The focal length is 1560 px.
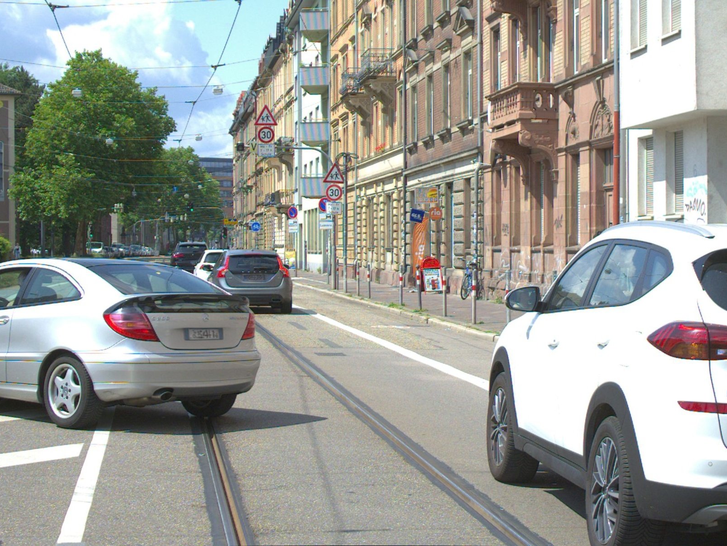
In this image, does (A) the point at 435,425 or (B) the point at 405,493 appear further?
(A) the point at 435,425

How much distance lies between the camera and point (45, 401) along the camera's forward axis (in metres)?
13.1

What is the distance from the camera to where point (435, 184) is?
50.8m

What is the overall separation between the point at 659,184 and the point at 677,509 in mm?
22007

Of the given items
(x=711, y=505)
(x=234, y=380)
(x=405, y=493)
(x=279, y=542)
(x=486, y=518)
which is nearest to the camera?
(x=711, y=505)

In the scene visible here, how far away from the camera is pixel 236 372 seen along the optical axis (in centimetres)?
1266

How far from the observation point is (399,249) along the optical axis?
59631mm

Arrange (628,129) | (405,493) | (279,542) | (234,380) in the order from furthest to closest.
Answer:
(628,129) → (234,380) → (405,493) → (279,542)

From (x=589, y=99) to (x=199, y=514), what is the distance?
80.1ft

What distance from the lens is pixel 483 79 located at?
43.9 m

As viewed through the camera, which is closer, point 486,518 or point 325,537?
point 325,537

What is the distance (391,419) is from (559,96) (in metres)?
20.8

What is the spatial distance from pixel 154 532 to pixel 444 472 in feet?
9.11

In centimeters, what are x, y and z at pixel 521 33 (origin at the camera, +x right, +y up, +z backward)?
(389, 584, -3829)

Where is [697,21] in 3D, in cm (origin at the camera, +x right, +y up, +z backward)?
(505, 377, -2356)

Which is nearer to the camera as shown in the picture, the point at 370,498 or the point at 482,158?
the point at 370,498

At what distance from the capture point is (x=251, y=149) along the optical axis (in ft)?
176

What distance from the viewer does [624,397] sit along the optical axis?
283 inches

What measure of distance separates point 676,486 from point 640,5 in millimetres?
21003

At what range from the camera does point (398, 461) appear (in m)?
11.1

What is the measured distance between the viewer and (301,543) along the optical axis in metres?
7.97

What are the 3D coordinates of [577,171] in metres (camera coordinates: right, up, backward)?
(4.55, 2.14, -33.08)

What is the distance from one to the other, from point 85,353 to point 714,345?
7312 mm
